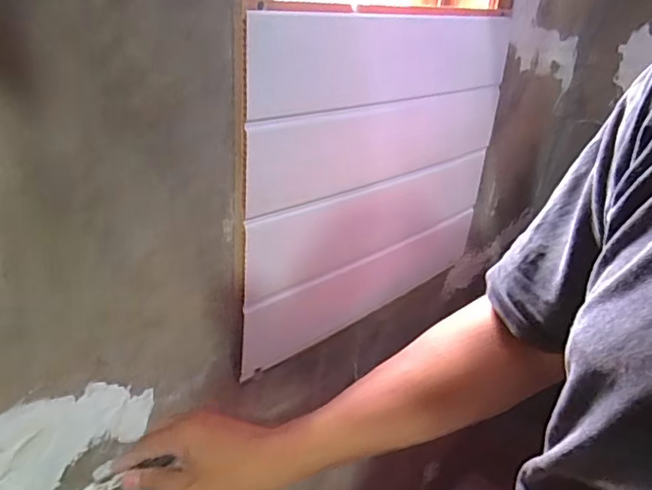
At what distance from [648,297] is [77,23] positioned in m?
0.39

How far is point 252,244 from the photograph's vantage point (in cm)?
55.8

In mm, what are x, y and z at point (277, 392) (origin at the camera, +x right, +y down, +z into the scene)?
(-62, 187, 690)

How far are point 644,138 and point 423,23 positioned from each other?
39.3cm

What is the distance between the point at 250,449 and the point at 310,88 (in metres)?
0.33

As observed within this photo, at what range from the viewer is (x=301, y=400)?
73.6 centimetres

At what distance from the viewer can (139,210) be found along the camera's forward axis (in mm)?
456

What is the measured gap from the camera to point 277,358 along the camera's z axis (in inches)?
25.82

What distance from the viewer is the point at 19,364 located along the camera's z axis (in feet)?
1.42

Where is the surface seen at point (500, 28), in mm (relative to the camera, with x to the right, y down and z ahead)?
(246, -304, 743)

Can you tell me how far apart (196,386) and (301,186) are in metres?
0.24

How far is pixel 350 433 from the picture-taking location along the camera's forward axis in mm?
444

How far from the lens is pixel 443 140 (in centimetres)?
73.7

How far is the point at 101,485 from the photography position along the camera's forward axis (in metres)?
0.47

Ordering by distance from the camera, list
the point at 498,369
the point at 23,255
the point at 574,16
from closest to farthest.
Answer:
the point at 23,255 → the point at 498,369 → the point at 574,16

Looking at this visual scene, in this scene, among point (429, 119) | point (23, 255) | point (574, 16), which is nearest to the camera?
point (23, 255)

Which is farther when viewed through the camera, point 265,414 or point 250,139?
point 265,414

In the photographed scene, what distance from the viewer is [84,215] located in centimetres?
42.5

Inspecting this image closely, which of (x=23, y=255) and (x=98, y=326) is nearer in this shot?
(x=23, y=255)

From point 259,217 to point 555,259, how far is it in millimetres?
287

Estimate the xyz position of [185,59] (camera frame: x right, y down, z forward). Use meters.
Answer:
(-0.114, -0.151, 0.435)

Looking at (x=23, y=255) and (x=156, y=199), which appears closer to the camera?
(x=23, y=255)

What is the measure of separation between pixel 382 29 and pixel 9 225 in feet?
1.29
